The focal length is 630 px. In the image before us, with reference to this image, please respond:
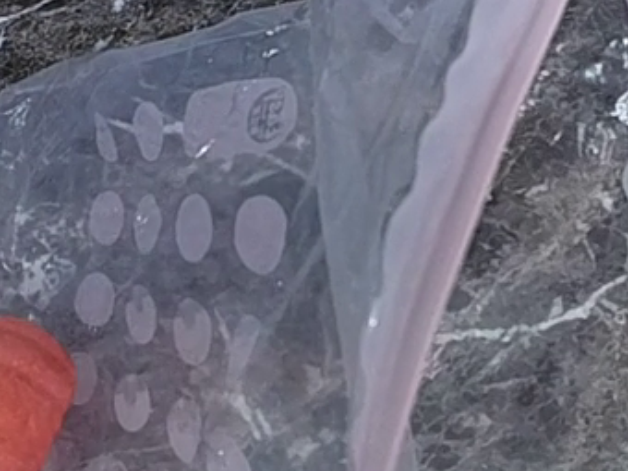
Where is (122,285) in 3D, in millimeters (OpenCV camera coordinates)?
(-98, 26, 315)

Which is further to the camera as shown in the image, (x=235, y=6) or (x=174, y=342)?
(x=235, y=6)

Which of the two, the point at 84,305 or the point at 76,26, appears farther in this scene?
the point at 76,26

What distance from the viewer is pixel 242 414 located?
0.307 meters

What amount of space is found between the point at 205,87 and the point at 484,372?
8.51 inches

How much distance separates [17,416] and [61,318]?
0.073 metres

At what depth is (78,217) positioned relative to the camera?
32.0cm

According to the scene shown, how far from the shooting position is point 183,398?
0.305m

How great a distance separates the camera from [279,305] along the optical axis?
32.1 centimetres

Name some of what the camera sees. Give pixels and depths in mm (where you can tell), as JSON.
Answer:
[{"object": "orange pumpkin", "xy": [2, 405], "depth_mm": 240}, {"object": "zipper", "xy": [483, 126]}]

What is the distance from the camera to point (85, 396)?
0.975ft

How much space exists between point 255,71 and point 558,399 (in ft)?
0.815

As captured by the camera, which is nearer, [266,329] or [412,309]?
[412,309]

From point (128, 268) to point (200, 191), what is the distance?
2.19 inches

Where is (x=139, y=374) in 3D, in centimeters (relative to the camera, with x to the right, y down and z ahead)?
(-8.7, 7.0, 30.5)

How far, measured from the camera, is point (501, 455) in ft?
1.023

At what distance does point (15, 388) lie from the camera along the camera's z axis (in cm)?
24.5

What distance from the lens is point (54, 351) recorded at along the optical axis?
0.264 m
